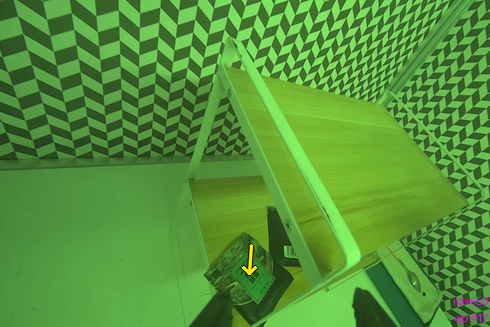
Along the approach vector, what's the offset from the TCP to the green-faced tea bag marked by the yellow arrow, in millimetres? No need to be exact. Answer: about 122mm
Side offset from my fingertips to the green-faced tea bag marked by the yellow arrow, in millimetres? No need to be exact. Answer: 33mm left
